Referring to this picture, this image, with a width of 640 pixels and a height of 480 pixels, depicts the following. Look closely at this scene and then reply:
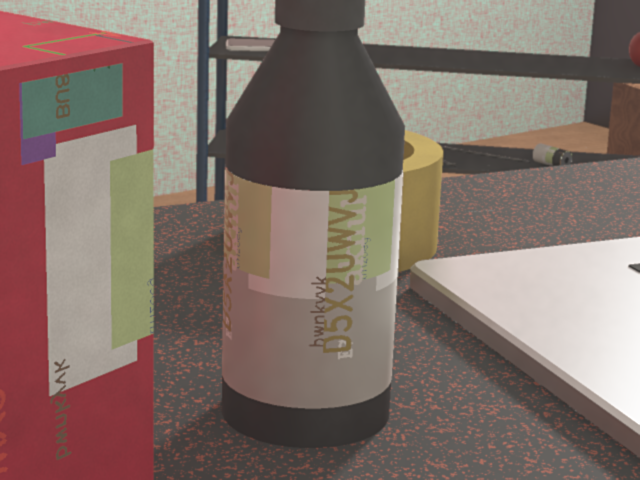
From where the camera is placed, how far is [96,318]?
42.2 centimetres

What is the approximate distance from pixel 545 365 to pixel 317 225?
12.6cm

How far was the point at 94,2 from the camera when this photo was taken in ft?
10.977

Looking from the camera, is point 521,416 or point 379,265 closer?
point 379,265

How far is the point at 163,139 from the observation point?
3.561 m

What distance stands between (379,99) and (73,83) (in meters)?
0.130

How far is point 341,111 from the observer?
48.3 centimetres

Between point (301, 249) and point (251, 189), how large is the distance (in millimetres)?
26

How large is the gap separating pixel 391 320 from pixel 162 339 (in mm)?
121

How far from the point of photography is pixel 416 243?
0.694 m

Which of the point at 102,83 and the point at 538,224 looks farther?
the point at 538,224

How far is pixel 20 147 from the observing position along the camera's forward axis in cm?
38.5

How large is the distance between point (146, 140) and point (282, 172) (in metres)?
0.073

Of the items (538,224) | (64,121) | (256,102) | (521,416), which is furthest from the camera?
(538,224)

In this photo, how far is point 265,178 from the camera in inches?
19.20

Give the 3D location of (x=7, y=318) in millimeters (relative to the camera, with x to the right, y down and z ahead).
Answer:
(-82, 21, 394)

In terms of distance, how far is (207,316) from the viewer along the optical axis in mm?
628

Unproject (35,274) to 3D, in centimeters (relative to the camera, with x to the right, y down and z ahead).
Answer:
(-7.6, 0.9, 39.9)

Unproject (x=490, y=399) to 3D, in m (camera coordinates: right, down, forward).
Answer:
(0.064, 0.059, 0.557)

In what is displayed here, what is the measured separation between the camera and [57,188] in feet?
1.307

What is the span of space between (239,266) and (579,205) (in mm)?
343

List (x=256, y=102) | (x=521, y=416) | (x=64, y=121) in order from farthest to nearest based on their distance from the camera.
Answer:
(x=521, y=416) > (x=256, y=102) > (x=64, y=121)
